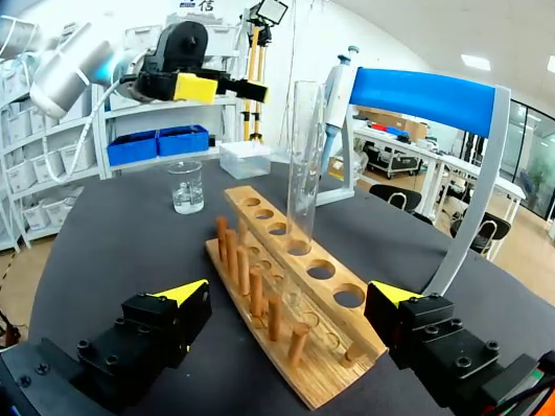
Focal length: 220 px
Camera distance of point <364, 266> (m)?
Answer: roughly 0.278 m
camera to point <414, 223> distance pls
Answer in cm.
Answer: roughly 38.4 cm
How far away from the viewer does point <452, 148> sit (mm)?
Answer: roughly 4089 mm
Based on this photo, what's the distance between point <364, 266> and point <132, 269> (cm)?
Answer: roughly 31.7 cm
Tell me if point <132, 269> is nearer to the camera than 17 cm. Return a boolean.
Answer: false
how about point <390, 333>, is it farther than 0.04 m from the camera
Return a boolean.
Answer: true
